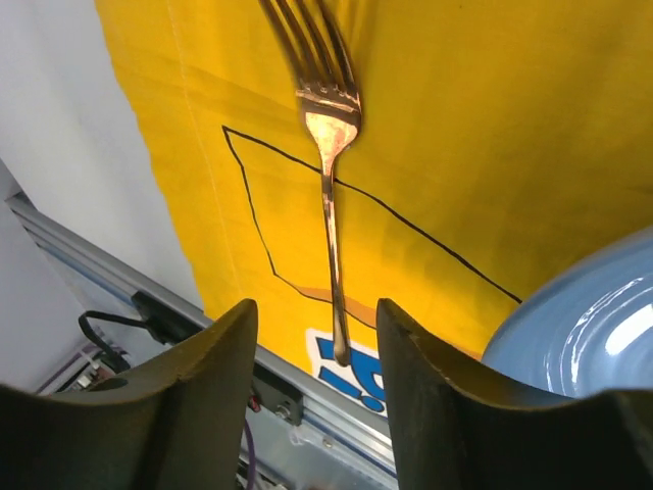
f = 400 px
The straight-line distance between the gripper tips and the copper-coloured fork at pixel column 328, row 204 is 38 mm.
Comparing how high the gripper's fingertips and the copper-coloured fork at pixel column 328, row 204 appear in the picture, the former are lower.
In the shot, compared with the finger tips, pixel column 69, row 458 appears lower.
